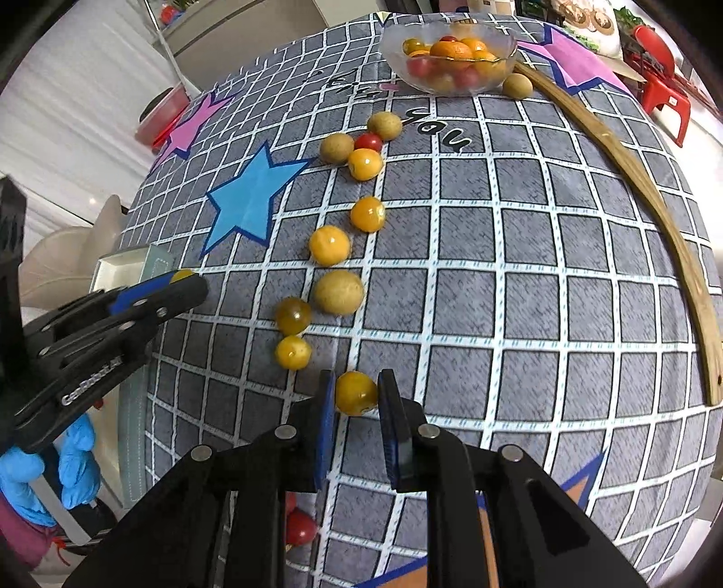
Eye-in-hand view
> Relative to the checked cloth at (542, 272), is the camera's pointing error a rightward one?
(a) no (b) yes
(a)
> With y pointing up, when moving the mouse from the orange tomato at (329, 245) to the orange-yellow tomato at (356, 392), is the vertical offset positive or negative?
(a) positive (b) negative
(b)
> Suppose the wrist-camera picture is spun 180 degrees. Of the orange tomato at (329, 245) or the orange-yellow tomato at (356, 392), which ends up closer to the image's bottom?
(a) the orange tomato (b) the orange-yellow tomato
(a)
